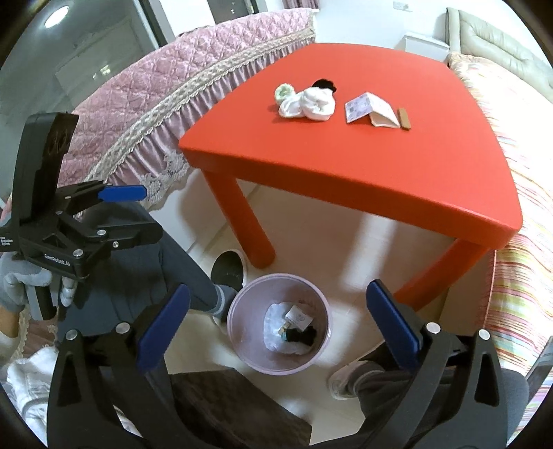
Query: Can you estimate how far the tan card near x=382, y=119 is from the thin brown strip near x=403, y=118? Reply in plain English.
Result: About 1.7 inches, straight-line.
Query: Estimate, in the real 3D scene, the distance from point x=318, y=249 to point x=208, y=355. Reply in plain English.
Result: approx 19.6 inches
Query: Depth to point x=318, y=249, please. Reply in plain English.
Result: Approximately 26.6 inches.
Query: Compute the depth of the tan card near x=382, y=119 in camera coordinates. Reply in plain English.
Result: I'd say 8.9 inches.
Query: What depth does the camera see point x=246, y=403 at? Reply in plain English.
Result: 13.4 inches or so.
